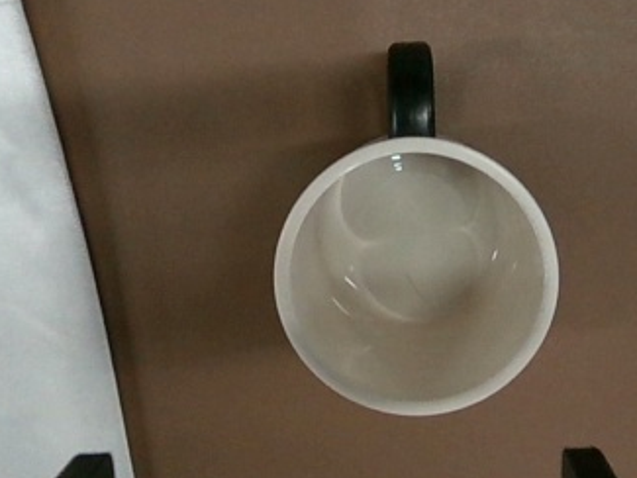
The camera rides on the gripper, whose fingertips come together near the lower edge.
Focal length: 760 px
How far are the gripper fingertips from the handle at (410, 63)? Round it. 6 inches
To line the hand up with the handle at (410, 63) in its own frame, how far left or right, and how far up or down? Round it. right by 1 inch, up by 4 inches
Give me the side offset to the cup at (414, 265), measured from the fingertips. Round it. right by 1 inch
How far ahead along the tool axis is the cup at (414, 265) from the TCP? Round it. 7 inches
